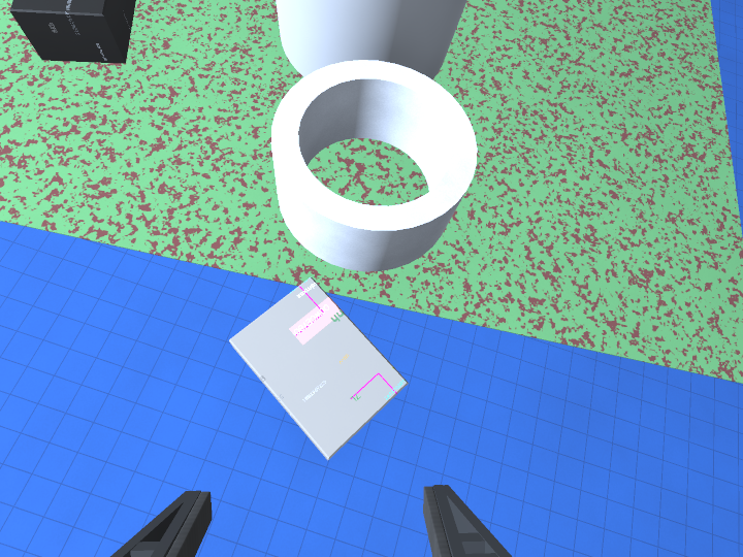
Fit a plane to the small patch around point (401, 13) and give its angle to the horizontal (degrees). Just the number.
88

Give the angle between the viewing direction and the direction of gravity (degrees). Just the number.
23

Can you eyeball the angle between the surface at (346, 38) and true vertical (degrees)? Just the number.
2

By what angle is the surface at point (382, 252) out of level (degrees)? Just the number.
90

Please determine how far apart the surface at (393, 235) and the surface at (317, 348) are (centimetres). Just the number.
6

